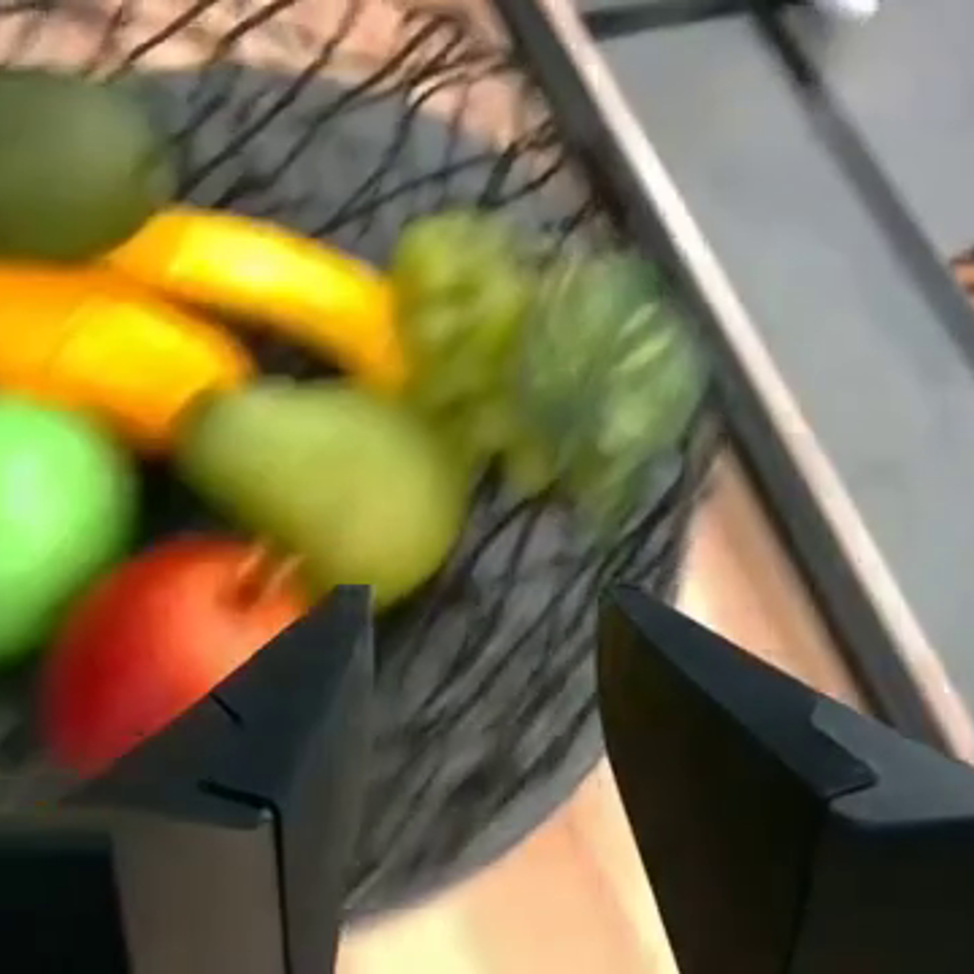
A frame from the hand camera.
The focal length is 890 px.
If this image were displayed mirrored, would the dark red apple show up on the right or left half? Right
Would a leftward sideways sweep of the gripper, in the camera's view, be the direction that could clip the dark red apple? Yes
